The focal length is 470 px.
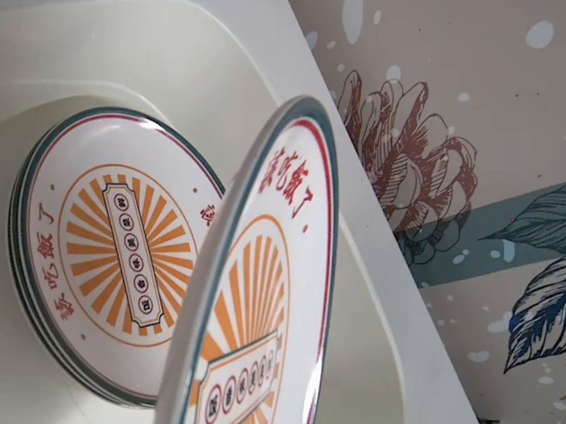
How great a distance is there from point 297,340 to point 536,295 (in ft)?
1.889

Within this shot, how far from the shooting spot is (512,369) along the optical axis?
0.747 m

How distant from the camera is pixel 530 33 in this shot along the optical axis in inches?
24.31

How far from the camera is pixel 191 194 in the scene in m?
0.346

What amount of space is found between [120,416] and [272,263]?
0.523 ft

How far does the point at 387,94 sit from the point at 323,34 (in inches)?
4.47

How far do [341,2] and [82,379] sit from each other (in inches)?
23.24

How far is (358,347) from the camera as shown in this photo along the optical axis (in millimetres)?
374

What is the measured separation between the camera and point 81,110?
0.900 ft

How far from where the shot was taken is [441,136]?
0.686 meters

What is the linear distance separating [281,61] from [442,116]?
0.222 meters

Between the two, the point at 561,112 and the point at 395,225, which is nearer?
the point at 561,112

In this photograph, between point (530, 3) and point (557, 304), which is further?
point (557, 304)

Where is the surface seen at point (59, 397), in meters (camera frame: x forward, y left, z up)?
(0.231, 0.122, -0.096)

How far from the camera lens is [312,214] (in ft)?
0.670

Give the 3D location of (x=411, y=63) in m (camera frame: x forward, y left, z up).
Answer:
(0.673, -0.142, 0.164)

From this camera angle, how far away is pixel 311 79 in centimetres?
62.3

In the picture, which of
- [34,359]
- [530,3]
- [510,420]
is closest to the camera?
[34,359]

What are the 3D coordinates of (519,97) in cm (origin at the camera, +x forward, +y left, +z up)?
(64.0, -24.3, 11.1)

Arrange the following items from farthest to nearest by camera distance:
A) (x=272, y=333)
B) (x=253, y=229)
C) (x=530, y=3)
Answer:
(x=530, y=3), (x=272, y=333), (x=253, y=229)

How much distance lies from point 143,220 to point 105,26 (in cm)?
11.3

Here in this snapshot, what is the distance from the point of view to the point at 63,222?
25.2 cm

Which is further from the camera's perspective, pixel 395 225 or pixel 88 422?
pixel 395 225
